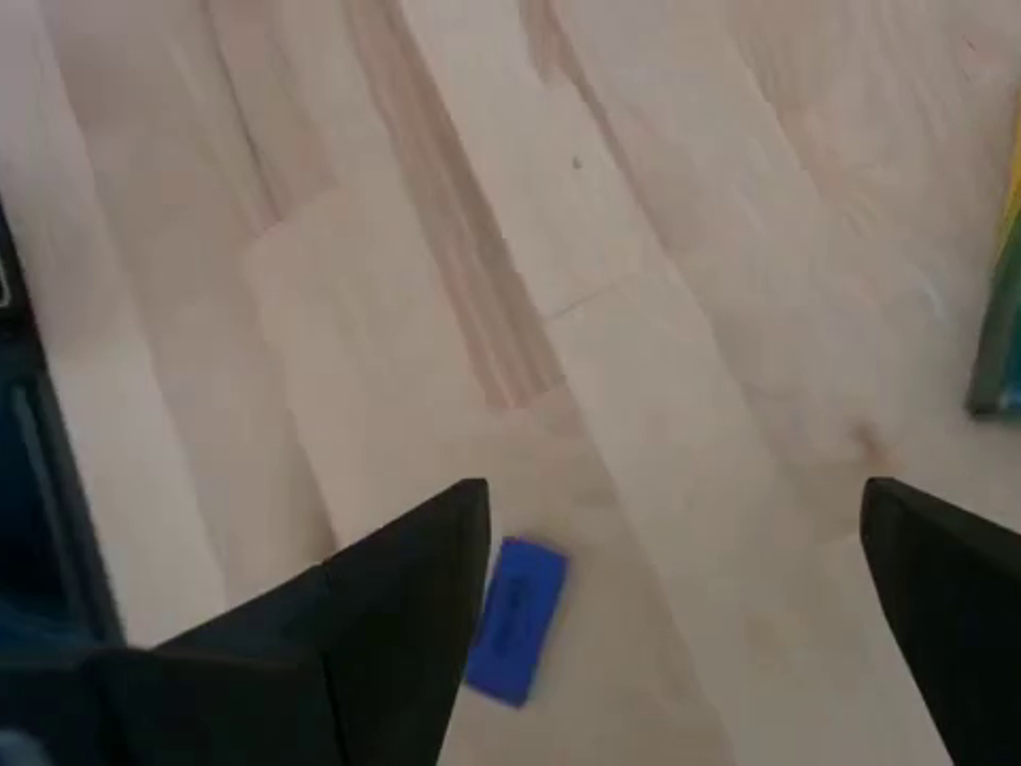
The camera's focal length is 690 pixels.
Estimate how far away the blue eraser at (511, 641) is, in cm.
21.0
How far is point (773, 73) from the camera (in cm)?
21.1
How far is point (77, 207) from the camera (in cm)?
26.7
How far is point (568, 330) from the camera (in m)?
0.217
